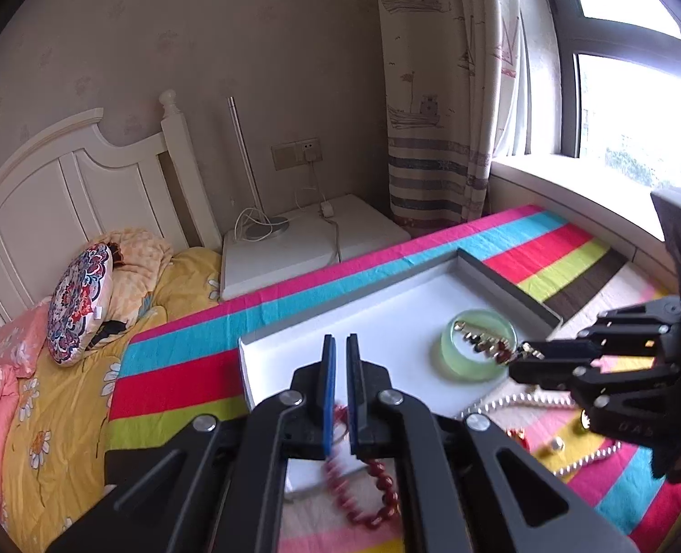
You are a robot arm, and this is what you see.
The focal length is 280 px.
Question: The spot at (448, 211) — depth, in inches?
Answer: ~31.0 in

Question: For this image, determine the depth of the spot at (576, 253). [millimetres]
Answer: ~337 mm

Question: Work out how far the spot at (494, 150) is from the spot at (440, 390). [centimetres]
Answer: ~59.9 cm

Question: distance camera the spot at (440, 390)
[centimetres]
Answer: ~22.1 cm

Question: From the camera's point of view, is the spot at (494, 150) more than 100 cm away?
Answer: No

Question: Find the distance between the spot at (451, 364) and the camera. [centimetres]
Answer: ~23.2 cm

